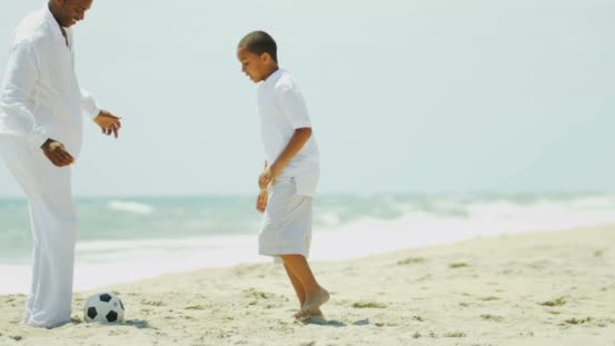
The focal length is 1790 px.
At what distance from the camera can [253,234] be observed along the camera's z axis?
39.6 meters

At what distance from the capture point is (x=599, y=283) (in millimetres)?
14832

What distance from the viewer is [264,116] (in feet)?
33.6

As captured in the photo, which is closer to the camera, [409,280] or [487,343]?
[487,343]

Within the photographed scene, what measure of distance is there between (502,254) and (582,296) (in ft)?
22.0

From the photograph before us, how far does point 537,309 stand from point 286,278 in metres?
4.84

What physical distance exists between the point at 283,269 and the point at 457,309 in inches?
245

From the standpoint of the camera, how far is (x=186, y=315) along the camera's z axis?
11.0 m

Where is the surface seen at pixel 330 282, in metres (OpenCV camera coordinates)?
(0.21, 0.96, 15.77)

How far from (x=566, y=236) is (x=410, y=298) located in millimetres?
11911

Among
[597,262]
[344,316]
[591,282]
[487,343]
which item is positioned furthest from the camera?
[597,262]

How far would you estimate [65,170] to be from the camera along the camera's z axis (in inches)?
388

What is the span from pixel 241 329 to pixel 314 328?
1.30ft

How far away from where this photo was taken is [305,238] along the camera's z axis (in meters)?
10.2

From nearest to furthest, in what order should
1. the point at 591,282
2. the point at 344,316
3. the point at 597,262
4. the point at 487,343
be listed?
the point at 487,343 < the point at 344,316 < the point at 591,282 < the point at 597,262

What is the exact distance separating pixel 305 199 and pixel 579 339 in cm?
181

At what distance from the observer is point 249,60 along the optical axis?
10.2 metres

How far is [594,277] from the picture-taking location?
15597 millimetres

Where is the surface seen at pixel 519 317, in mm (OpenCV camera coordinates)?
(1314, 894, 11084)

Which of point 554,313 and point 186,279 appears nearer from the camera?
point 554,313

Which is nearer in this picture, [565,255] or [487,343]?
[487,343]

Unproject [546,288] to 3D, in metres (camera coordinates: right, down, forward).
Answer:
(1.92, 0.93, 14.36)

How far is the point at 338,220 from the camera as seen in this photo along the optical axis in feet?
192
